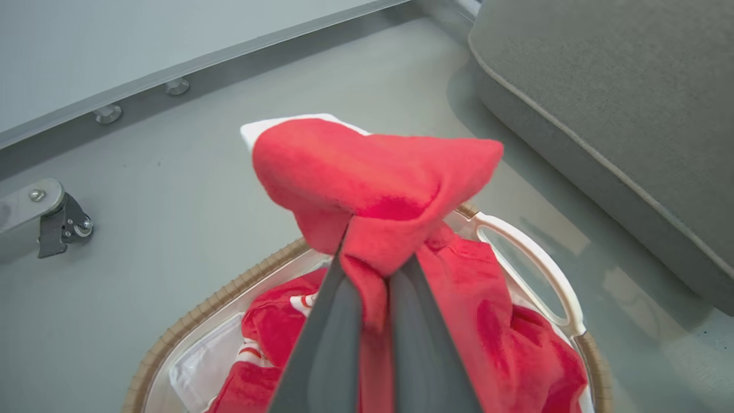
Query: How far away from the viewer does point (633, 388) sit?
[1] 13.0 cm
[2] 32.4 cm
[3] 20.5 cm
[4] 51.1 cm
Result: [2] 32.4 cm
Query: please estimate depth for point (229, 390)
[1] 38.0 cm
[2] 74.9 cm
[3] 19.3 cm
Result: [3] 19.3 cm
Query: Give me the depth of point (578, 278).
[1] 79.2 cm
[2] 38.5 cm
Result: [2] 38.5 cm
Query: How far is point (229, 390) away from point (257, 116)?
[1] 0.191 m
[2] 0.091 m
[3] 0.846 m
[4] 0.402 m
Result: [4] 0.402 m
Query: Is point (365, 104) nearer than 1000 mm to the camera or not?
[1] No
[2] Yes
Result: [2] Yes
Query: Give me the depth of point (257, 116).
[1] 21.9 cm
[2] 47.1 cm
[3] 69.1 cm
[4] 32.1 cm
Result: [2] 47.1 cm
